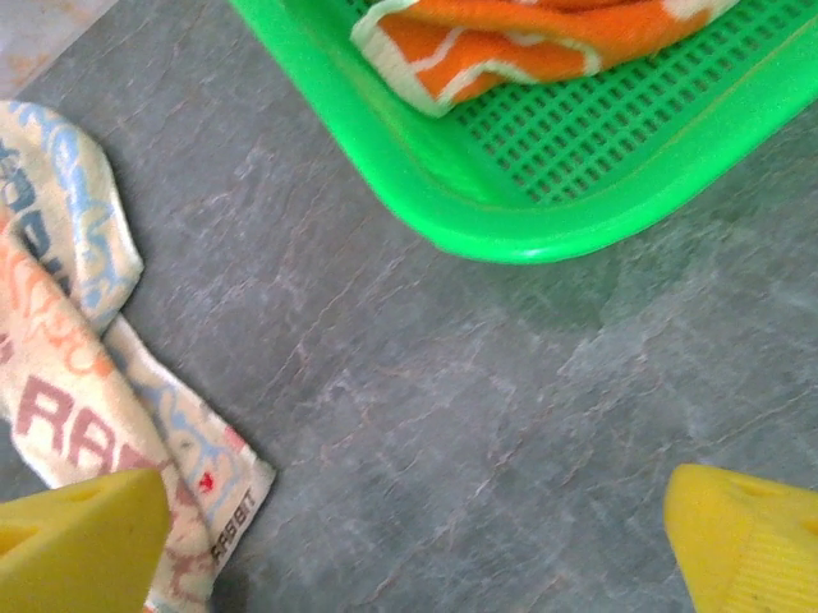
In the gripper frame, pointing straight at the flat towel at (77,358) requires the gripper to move down.
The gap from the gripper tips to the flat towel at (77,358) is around 28.9 centimeters.
